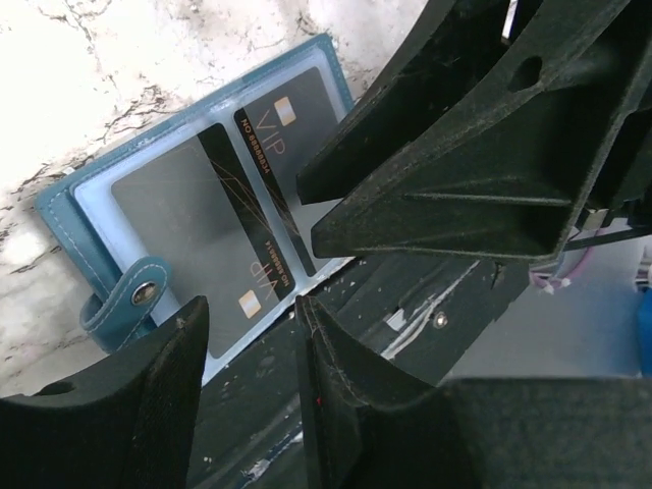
<question>Still short of the black VIP card seen at 186,199 after the jaws advance 20 millimetres straight ahead?</question>
<answer>Yes</answer>
<question>Left or right: where is the card holder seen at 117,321 relative to the jaws?</question>
<answer>Left</answer>
<question>Tell me which way, left or right, the TCP should go for the black VIP card seen at 186,199.</question>
<answer>Left</answer>
